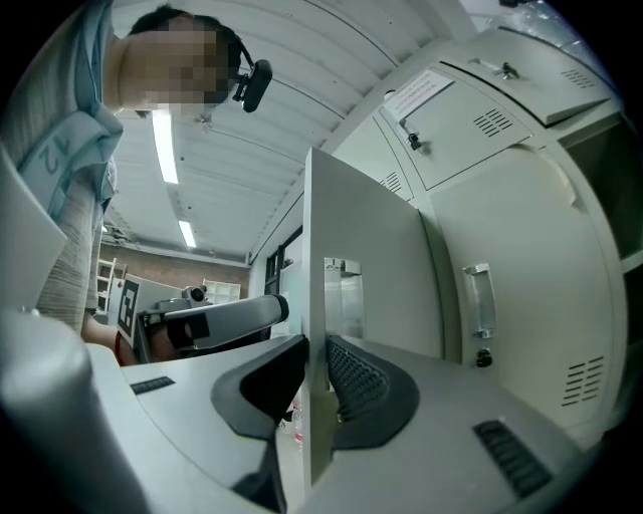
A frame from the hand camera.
> the depth at the point at (270, 248)?
351 centimeters
> Give me the range from the camera to the point at (330, 149).
140 centimeters
> Work out how far the point at (205, 200) is from the camera's viewpoint.
210 centimeters
> How far off is the point at (182, 270) from whoever took this picture?
348 centimeters
> Please tell me the depth of the point at (188, 257) as seen from the camera.
356 centimeters
> Based on this photo, what's the distance between the point at (188, 257) and the point at (182, 270)?
41 centimeters
> Let me know the depth of the point at (203, 202).
214 centimeters
